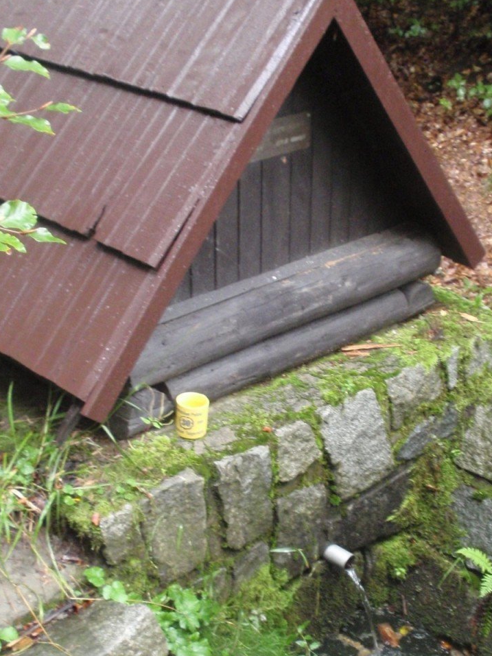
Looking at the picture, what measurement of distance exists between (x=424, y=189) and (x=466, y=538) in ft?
5.49

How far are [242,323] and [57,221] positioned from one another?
2.60 ft

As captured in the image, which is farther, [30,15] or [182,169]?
[30,15]

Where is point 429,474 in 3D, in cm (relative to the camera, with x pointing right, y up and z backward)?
(88, -70, -429)

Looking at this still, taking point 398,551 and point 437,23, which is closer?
point 398,551

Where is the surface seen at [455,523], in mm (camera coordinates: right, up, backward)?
(1005, -942, -4288)

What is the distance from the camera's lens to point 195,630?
10.2ft

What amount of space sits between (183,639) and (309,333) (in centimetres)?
138

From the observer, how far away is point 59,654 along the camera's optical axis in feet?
8.95

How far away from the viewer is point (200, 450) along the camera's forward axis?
3292 mm

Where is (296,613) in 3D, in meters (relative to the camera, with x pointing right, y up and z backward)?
(0.22, -1.24, -3.90)

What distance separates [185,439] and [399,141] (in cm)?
142

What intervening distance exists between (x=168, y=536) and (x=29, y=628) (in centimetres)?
57

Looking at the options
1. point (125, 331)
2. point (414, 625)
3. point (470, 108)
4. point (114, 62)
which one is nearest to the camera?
point (125, 331)

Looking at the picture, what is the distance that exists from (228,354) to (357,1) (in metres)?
4.16

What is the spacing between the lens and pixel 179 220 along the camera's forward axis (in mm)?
2874

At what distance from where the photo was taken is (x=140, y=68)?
329 centimetres

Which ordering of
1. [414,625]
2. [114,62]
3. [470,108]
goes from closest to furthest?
[114,62], [414,625], [470,108]

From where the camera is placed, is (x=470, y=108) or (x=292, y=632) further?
(x=470, y=108)

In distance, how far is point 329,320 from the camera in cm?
393

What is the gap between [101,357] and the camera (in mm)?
2889

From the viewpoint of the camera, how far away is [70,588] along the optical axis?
294 centimetres

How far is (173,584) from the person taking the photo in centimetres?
320
